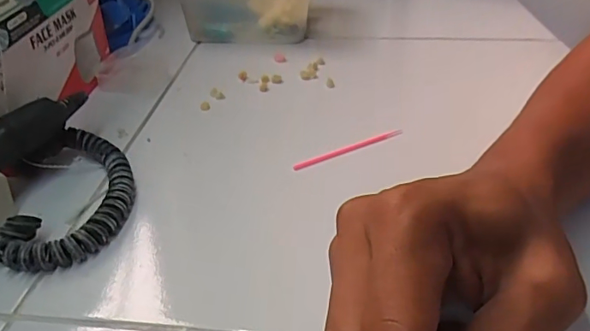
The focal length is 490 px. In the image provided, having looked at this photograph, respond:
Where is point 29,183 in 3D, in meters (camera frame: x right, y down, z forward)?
(-0.183, 0.012, 0.329)

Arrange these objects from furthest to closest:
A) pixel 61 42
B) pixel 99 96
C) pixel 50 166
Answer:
pixel 99 96 > pixel 61 42 > pixel 50 166

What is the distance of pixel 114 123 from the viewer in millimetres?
461

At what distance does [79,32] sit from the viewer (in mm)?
413

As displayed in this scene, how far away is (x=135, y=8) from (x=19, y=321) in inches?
16.54

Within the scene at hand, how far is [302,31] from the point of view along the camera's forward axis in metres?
0.541

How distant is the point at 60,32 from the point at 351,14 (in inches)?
14.93

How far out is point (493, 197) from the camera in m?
0.195

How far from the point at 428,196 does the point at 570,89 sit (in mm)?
180

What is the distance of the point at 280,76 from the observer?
465mm

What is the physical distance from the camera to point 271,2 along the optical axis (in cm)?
54.4

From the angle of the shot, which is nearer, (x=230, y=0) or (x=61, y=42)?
(x=61, y=42)

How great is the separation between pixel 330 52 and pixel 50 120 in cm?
29.7

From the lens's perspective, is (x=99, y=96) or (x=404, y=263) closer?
(x=404, y=263)

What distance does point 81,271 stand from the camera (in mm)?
271

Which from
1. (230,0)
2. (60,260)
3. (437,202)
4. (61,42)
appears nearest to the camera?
(437,202)

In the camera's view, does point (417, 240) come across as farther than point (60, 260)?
No

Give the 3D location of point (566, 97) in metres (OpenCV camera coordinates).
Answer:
(0.160, -0.040, 0.299)

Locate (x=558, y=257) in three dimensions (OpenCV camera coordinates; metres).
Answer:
(0.095, 0.033, 0.185)

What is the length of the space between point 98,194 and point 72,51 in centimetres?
14.9

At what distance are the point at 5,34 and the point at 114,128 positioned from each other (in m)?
0.170

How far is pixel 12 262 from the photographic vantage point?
0.264 m

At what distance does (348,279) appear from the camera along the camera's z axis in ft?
0.613
